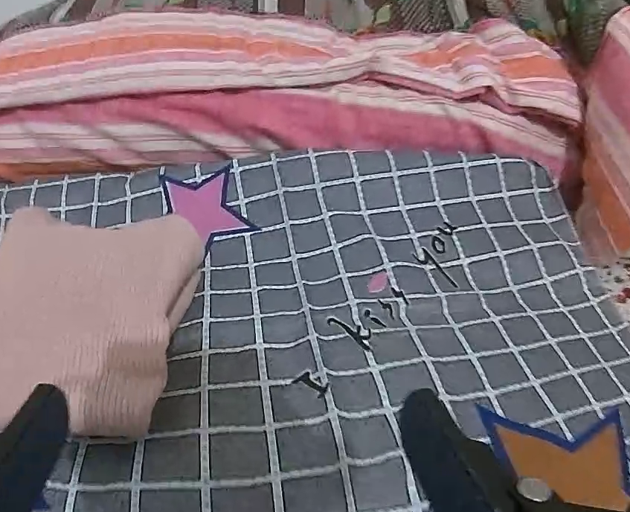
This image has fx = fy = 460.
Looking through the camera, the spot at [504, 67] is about 0.503 m away.
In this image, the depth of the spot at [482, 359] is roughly 0.342 m.
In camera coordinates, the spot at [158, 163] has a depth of 0.518 m.
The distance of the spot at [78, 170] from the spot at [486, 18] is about 0.573 m.
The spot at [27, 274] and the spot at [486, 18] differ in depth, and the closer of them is the spot at [27, 274].
